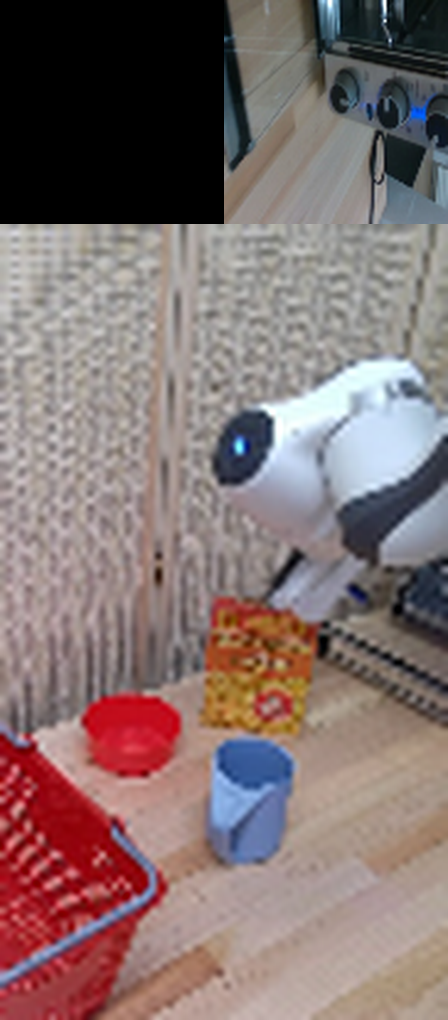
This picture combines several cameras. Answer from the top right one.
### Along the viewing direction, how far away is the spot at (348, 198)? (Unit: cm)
about 60.1cm

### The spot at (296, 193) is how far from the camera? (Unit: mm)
about 431mm

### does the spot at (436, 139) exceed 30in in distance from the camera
no

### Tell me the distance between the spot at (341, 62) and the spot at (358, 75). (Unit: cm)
about 2.6cm

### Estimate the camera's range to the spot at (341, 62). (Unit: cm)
about 39.4cm

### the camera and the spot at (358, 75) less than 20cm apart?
no

